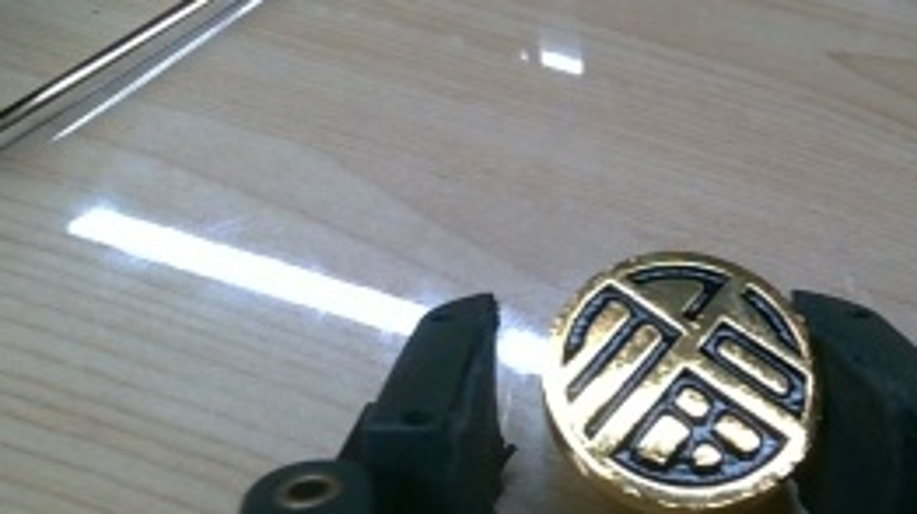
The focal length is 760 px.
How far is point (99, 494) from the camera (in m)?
0.11
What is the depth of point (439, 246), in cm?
12.9
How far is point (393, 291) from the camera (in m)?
0.12
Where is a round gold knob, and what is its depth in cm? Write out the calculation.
Position in the image: (677, 382)
Edges: (544, 382), (813, 382)
Size in pixels = 813 − 544 = 269 px
Physical size ≈ 3.0 cm
Distance from the camera = focal length × physical size / size in pixels = 760 × 3.0 / 269 = 8.5 cm
